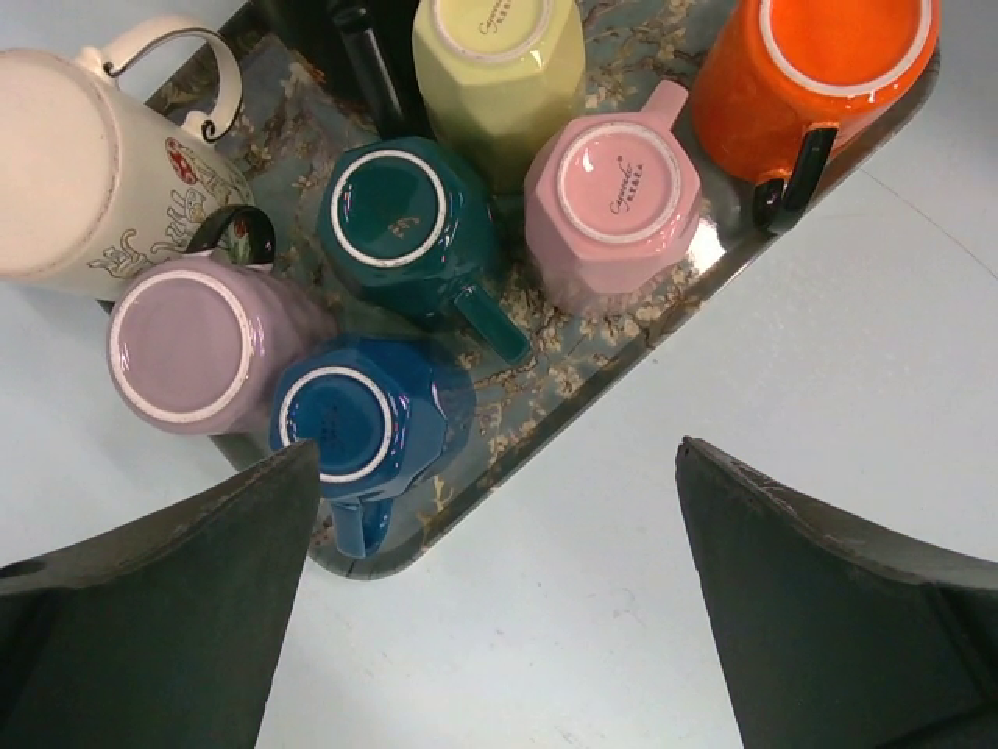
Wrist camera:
gripper lateral delta to the lilac mug seen at [206, 331]: left: 5 inches
fingertips to the large cream mug seen at [109, 186] along approach axis: 6 inches
closest to claw, the dark floral tray seen at [289, 136] or the blue mug seen at [385, 406]: the blue mug
the lilac mug seen at [206, 331] approach depth from the fingertips: 4 inches
the large cream mug seen at [109, 186] side relative to gripper (left/right): left
